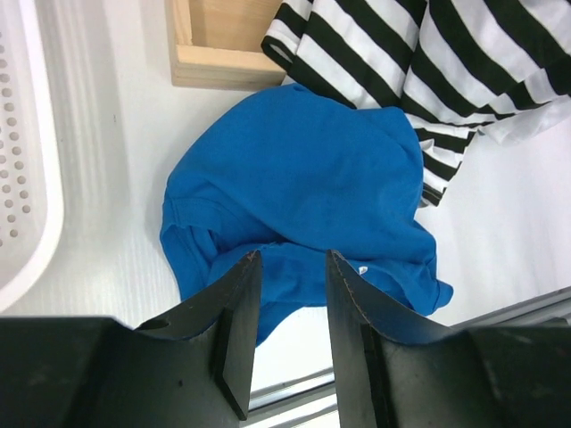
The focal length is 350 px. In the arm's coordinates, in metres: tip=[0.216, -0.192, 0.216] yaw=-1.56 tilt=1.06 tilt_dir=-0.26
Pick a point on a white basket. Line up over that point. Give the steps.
White basket: at (30, 177)
Going straight down, the gripper lands at: (209, 259)
Gap right in the picture ≈ -0.144 m
Gap up in the picture ≈ 0.067 m
Picture right, in the arm's axes = (cos(yaw), sin(yaw)) = (cos(-1.56), sin(-1.56)) = (0.011, -1.000)
Picture up, in the arm's axes = (-sin(yaw), cos(yaw)) = (1.000, 0.011)
Move = gap right × picture right + gap up × picture up = -0.144 × (0.011, -1.000) + 0.067 × (1.000, 0.011) = (0.065, 0.145) m
New position = tip + move = (0.216, -0.192) + (0.065, 0.145) = (0.281, -0.047) m
Distance to move = √(0.065² + 0.145²) = 0.159 m
Lined up already (within 0.02 m)? 0.159 ≥ 0.02, so no
